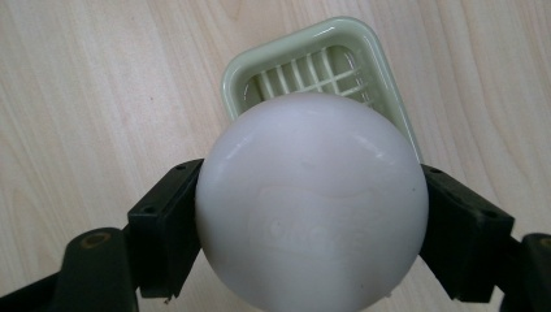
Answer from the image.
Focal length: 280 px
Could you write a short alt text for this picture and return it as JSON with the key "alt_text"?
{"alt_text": "A black gripper holds a smooth, round white object above a pale green dish on a wooden surface."}
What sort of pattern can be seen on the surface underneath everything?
Light wood grain
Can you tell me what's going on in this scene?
Two black gripper fingers are on either side of a large, rounded white object with a shiny surface. Behind it, partly hidden, is a pale green dish with a grid inside, resting on a light wooden surface.
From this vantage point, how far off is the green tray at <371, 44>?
13.8 cm
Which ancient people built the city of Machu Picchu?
The Inca built Machu Picchu in the 15th century.
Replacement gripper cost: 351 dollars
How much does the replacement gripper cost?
351 dollars
